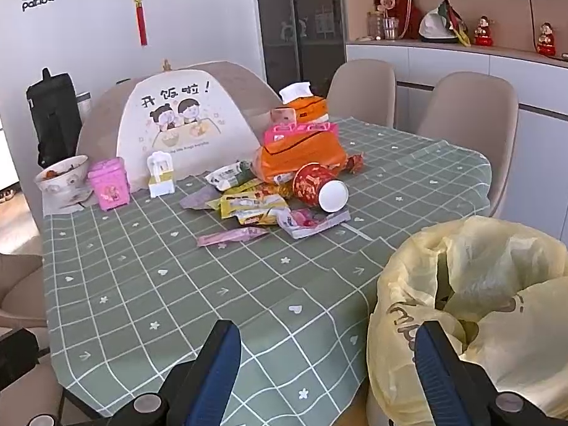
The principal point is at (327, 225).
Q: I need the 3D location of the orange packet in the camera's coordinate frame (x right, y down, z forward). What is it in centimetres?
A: -4.1, -13.0, 64.3
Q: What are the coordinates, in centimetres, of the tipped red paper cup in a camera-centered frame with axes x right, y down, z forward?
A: -0.8, -6.6, 56.1
